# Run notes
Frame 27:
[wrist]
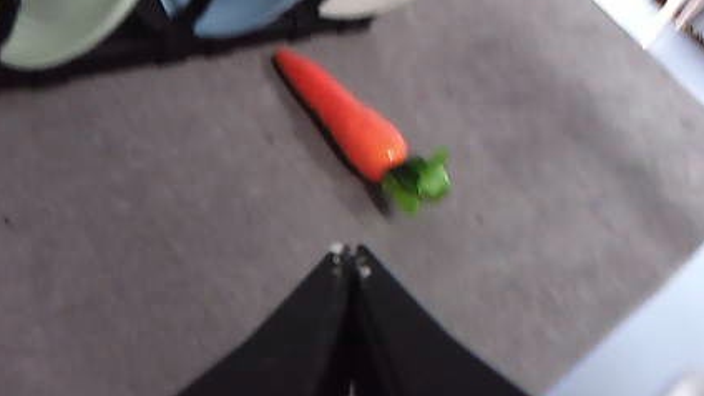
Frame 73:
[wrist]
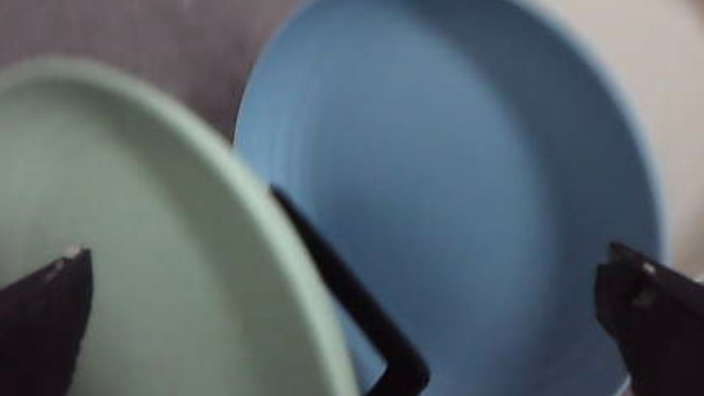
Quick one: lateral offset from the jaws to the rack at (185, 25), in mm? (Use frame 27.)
left: 118 mm

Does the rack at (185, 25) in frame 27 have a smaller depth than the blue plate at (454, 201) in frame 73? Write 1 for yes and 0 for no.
0

